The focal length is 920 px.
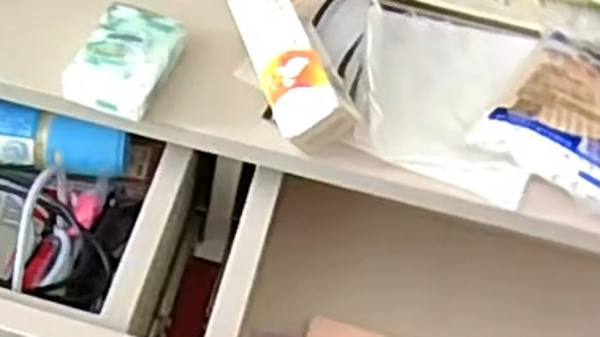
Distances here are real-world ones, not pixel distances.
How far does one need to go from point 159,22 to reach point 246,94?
0.075 m

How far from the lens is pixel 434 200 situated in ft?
1.977

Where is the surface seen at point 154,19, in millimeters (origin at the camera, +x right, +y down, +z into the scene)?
(-97, -99, 607)

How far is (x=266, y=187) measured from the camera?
0.614 metres

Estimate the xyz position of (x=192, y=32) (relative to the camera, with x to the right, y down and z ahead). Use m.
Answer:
(-0.076, -0.096, 0.645)

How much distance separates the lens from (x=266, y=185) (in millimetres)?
614

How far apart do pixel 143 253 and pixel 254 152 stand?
102mm

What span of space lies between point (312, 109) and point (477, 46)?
0.579ft

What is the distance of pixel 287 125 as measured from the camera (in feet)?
1.829

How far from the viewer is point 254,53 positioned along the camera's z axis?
1.975 ft

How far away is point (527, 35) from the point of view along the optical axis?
26.85 inches

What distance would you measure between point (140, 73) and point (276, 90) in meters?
0.087

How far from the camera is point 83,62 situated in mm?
578

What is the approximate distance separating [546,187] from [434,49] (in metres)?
0.137

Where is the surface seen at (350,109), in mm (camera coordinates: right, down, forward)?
(30, -35, 561)

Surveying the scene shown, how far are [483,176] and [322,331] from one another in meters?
0.159

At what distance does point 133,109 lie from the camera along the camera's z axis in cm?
57.8

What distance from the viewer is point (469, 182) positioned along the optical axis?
23.42 inches
